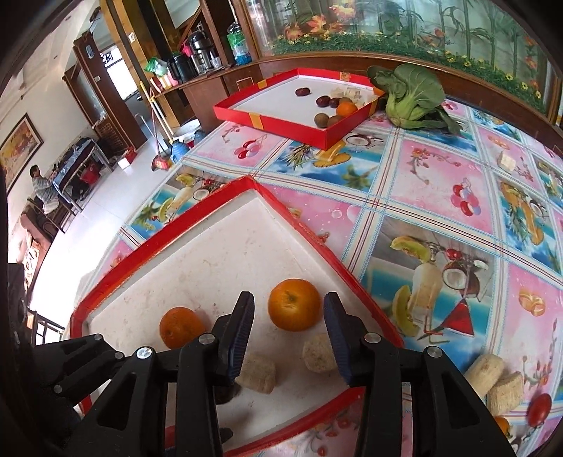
1. For this image, determine the depth of the smaller orange seen at (295, 304). Measure in millimetres.
Approx. 128mm.
2. Need depth of the patterned tablecloth seen at (440, 183) from the camera. Measure in millimetres.
Approx. 190mm.
3. Which is the far one, the leafy green vegetable seen at (412, 95) or the spot at (451, 330)?
The leafy green vegetable seen at (412, 95).
4. Now find how far the patterned tablecloth seen at (440, 183) is from the smaller orange seen at (295, 304). Measure in millimetres.
Approx. 204mm.
